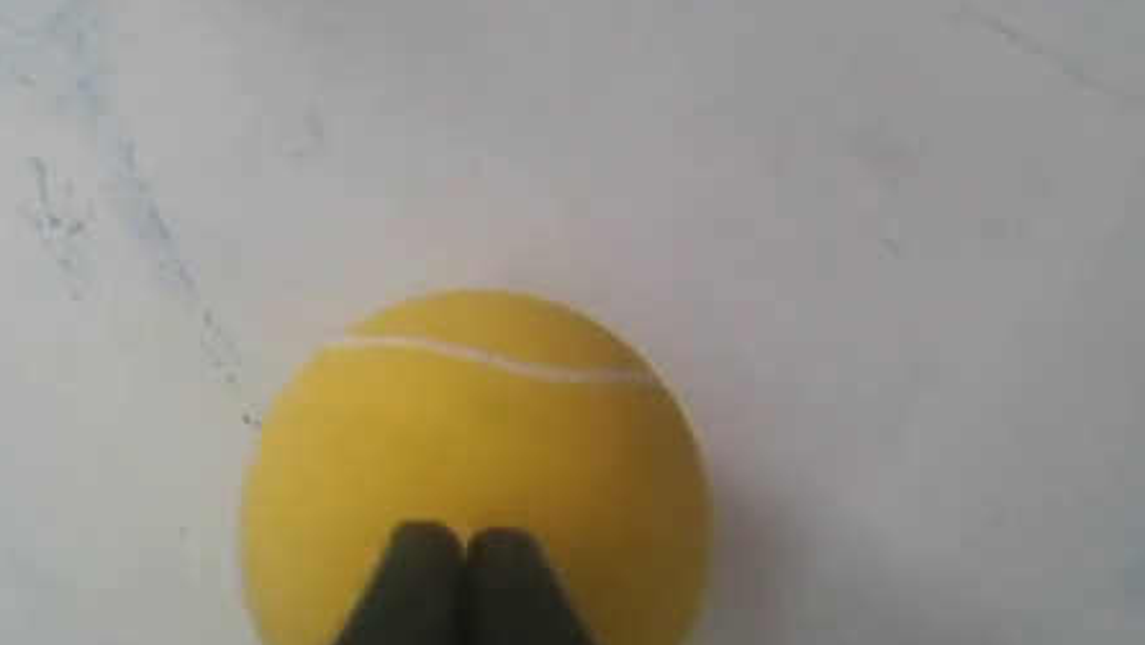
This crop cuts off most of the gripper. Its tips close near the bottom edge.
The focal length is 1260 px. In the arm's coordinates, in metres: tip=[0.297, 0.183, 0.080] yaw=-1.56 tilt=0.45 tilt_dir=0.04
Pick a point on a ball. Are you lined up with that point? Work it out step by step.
Ball: at (476, 412)
Going straight down, the gripper lands at: (456, 545)
Gap right in the image: about 0.001 m
Gap up in the image: about 0.020 m
Image right, in the arm's axes = (cos(yaw), sin(yaw)) = (cos(-1.56), sin(-1.56)) = (0.011, -1.000)
Image up, in the arm's axes = (-sin(yaw), cos(yaw)) = (1.000, 0.011)
Move = gap right * image right + gap up * image up = 0.001 * (0.011, -1.000) + 0.020 * (1.000, 0.011) = (0.020, -0.001) m
Target = tip + move = (0.297, 0.183) + (0.020, -0.001) = (0.317, 0.182) m
Length of the move = sqrt(0.020^2 + (-0.001)^2) = 0.02002 m
Lined up (within 0.02 m)? 0.02002 >= 0.02, so no
